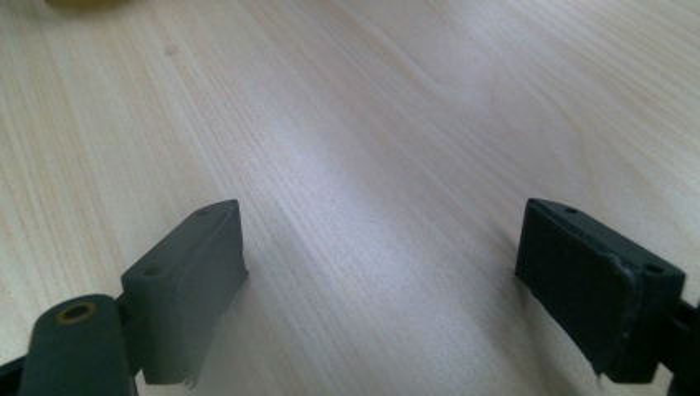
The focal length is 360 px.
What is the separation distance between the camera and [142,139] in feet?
0.425

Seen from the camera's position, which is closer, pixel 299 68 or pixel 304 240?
pixel 304 240

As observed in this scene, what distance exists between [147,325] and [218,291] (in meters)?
0.017

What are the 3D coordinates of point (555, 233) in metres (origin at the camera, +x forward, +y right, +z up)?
(0.076, 0.044, -0.008)

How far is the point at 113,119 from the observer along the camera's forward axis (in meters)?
0.134

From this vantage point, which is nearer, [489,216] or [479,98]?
[489,216]

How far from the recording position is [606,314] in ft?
0.209

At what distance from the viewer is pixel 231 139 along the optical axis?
13.0cm

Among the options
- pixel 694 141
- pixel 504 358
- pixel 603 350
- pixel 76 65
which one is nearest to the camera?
pixel 603 350

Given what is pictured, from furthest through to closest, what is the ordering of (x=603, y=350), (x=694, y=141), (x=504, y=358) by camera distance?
(x=694, y=141) > (x=504, y=358) > (x=603, y=350)

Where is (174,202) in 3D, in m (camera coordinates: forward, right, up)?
(0.118, -0.058, -0.002)

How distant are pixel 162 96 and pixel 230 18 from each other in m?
0.050

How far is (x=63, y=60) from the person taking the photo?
0.490 ft

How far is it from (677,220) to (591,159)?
0.031 meters

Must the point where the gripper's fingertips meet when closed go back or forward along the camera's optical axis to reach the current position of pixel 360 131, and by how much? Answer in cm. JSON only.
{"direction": "forward", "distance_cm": 1.8}

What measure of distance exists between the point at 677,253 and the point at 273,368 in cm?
12.4

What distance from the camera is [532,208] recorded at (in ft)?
0.272

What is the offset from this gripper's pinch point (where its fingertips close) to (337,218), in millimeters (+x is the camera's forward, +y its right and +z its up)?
(2, -13, 0)

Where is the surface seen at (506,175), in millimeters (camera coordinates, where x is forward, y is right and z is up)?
(121, 53, 7)

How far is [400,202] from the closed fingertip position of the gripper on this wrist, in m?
0.010

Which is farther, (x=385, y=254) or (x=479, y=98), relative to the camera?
(x=479, y=98)

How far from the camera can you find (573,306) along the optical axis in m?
0.072

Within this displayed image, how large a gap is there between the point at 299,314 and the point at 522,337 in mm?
62

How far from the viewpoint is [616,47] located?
150 mm

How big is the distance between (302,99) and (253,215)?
51mm

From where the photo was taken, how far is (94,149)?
5.02 inches

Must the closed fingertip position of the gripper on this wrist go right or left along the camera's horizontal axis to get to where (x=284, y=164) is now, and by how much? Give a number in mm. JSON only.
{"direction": "left", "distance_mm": 31}
